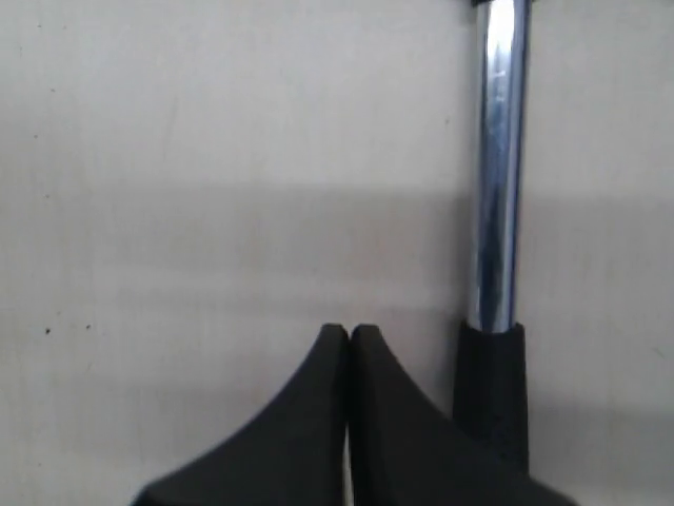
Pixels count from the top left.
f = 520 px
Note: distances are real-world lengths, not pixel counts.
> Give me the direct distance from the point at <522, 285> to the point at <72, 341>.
About 139 millimeters.
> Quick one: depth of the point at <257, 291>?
About 158 millimeters.
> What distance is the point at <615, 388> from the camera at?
About 147 millimeters.
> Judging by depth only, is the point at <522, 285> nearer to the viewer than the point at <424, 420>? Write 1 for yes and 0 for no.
0
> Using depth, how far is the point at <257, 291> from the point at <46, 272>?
About 67 millimeters.
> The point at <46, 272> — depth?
About 164 millimeters.
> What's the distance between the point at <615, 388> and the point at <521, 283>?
About 40 millimeters.
